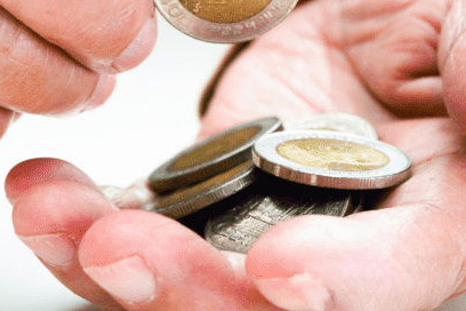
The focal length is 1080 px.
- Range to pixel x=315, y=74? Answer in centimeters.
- 21.3 centimeters from the camera.
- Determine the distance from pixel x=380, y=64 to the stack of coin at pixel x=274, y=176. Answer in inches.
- I get 1.7 inches.
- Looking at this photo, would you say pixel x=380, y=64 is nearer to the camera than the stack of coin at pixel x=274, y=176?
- No
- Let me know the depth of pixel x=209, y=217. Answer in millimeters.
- Pixel x=209, y=217 sits about 168 millimeters away.
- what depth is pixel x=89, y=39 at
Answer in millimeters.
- 157 millimeters, roughly.
